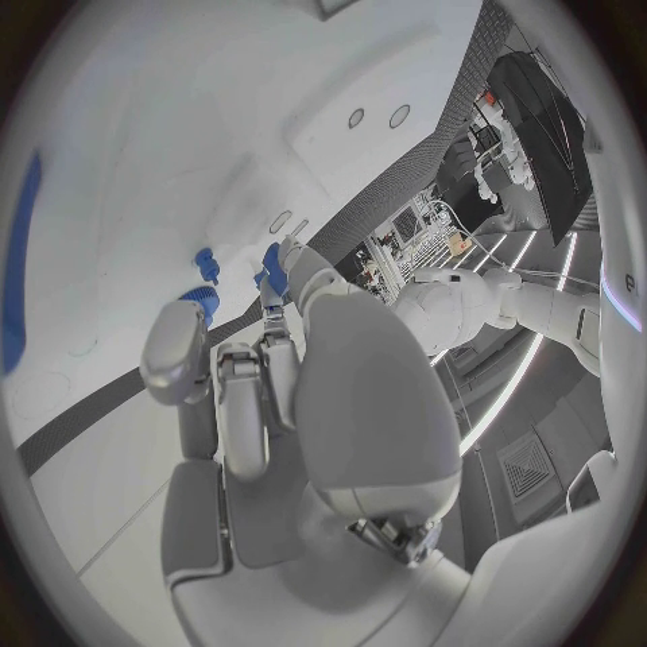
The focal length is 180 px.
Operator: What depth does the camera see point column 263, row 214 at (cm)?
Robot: 13 centimetres
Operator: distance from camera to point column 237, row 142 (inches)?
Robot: 3 inches
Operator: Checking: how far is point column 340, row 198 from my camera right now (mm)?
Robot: 196 millimetres
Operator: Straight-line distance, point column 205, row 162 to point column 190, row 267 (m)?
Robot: 0.08 metres
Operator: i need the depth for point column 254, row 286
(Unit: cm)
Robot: 26 centimetres
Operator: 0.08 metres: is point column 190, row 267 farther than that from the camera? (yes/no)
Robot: yes
